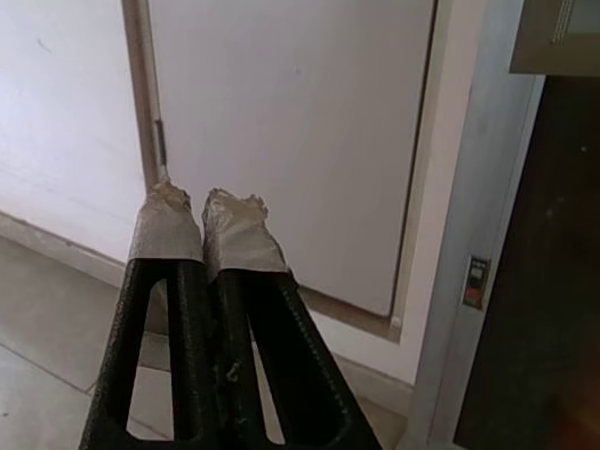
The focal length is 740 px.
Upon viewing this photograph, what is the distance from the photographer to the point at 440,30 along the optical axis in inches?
43.25

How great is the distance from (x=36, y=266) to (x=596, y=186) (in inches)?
54.28

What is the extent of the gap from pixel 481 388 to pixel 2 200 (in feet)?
4.269

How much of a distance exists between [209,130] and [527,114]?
687mm

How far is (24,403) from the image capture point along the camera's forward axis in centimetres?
153.1

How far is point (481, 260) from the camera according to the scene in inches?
39.64

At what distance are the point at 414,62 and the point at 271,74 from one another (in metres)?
0.247

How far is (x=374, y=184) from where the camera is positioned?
1.308 m

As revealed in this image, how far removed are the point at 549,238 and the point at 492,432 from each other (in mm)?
382

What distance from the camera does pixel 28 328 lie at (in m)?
1.684

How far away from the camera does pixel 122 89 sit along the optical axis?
1418 millimetres

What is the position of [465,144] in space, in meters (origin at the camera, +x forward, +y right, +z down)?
(0.920, 0.185, -0.093)

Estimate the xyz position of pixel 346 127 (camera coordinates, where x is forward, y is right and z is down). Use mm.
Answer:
(1269, 70, -161)

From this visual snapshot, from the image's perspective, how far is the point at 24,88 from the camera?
5.112ft

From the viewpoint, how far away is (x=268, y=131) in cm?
135.1

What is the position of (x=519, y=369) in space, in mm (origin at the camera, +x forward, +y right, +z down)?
(1088, 290, 197)

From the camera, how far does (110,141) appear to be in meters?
1.524

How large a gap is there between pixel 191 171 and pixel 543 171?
77.2cm
